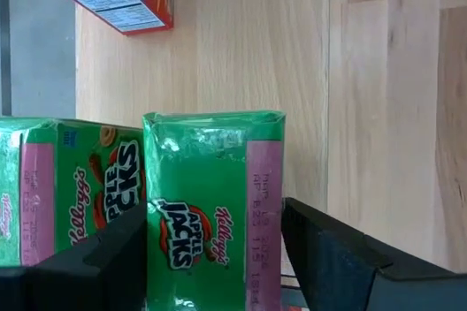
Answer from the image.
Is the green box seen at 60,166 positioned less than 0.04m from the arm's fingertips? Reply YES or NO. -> NO
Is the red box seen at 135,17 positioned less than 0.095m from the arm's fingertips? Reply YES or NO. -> NO
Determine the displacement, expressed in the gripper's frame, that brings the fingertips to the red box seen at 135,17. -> left: 0.052m / up: 0.082m / forward: 0.119m
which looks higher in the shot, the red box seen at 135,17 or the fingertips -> the red box seen at 135,17
